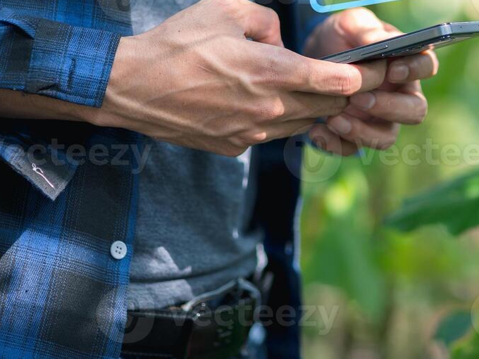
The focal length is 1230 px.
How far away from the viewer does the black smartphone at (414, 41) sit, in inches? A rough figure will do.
33

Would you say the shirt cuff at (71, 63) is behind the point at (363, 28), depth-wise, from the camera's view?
No.

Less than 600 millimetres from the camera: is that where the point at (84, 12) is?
No.

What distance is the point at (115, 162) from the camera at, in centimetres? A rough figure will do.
88

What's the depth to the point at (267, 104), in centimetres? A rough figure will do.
83

